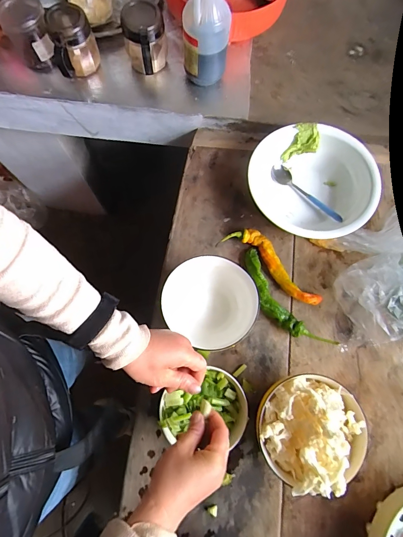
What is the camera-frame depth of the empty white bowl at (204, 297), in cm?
53.8
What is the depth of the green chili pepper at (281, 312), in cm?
56.3
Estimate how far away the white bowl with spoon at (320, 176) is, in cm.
60.6
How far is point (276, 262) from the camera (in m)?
0.57
